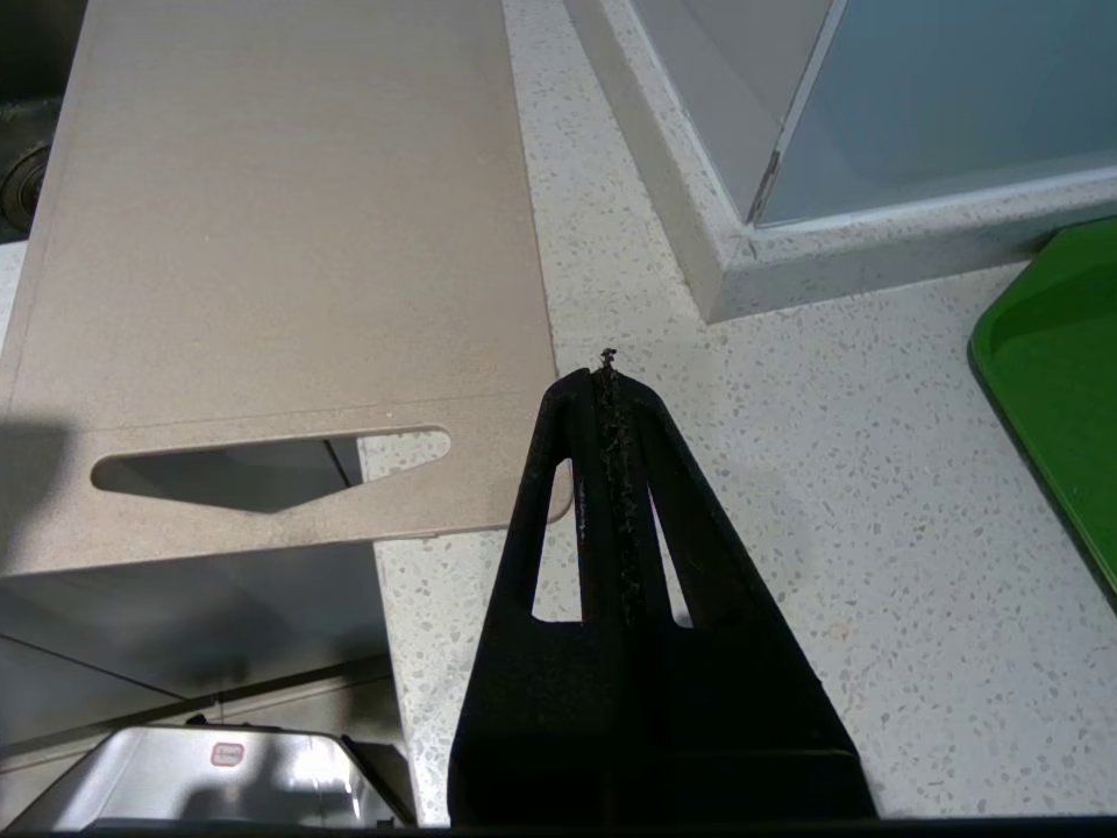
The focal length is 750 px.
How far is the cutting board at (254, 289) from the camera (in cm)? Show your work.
Real size ≈ 25.1 cm
Edge pixels: (18, 289), (543, 289)
Size in the image = 543 - 18 = 525 px
Distance from the camera = focal length · real size / size in the image = 750 · 25.1 / 525 = 35.9 cm
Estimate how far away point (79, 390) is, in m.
0.33
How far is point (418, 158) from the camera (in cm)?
39.5
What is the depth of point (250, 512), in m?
0.32
